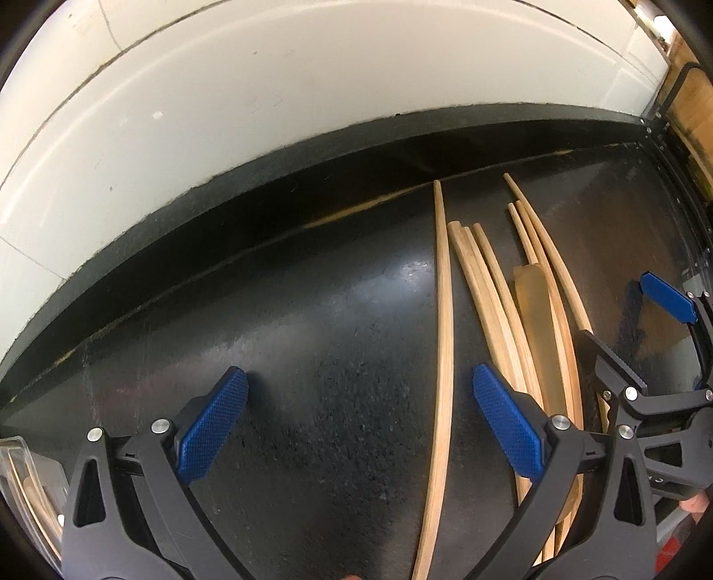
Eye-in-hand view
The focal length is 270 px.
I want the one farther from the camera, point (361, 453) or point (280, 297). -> I'd go with point (280, 297).
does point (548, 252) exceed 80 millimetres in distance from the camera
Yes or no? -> yes
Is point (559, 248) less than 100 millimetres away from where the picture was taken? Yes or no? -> no
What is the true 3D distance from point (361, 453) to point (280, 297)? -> ~75 millimetres
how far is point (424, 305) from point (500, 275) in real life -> Estimated: 42 millimetres.
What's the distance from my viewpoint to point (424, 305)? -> Looks like 116 millimetres.
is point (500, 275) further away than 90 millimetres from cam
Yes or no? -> yes
